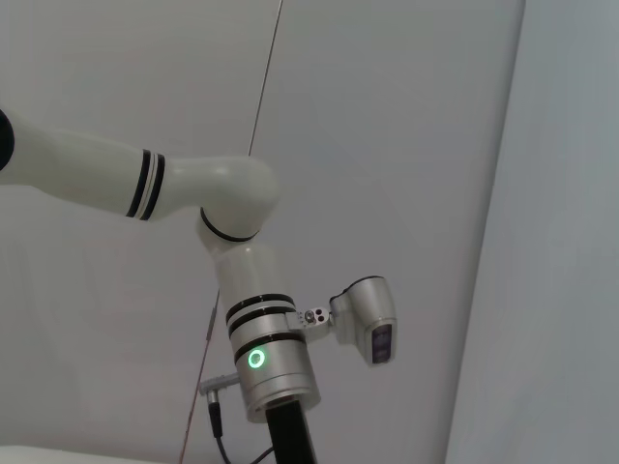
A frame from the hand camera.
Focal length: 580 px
**Question:** Estimate depth: the spot at pixel (x=444, y=329). Give it in mm.
**Answer:** 830

**Question:** Distance of the spot at pixel (x=123, y=255) from the lens, in mm?
**Answer:** 741

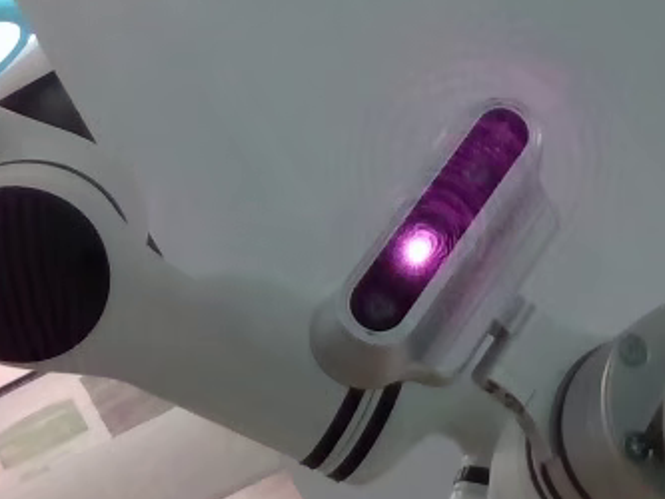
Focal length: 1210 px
**Question:** Estimate depth: the spot at pixel (x=326, y=156). Give it in mm.
**Answer:** 716

**Question:** Distance of the spot at pixel (x=206, y=48) from the lens, in mm?
**Answer:** 718

